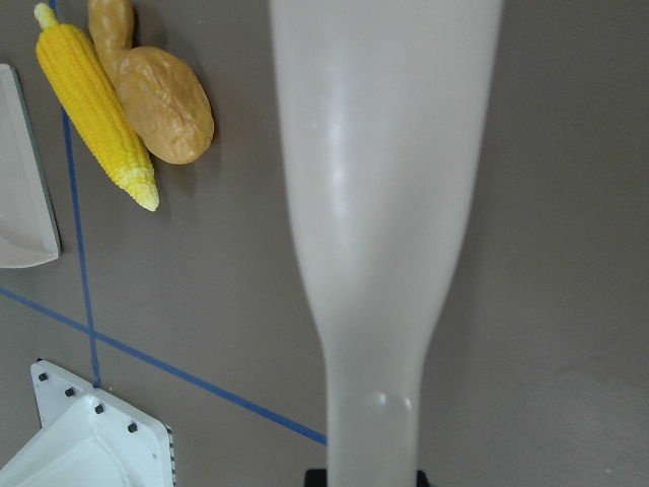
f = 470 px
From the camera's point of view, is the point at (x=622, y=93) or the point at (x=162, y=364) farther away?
The point at (x=162, y=364) is more distant.
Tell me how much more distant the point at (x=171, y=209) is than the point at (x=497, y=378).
By about 4.8 inches.
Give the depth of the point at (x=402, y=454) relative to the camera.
Somewhere near 9.0 inches.
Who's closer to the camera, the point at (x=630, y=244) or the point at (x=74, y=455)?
The point at (x=630, y=244), it seems.
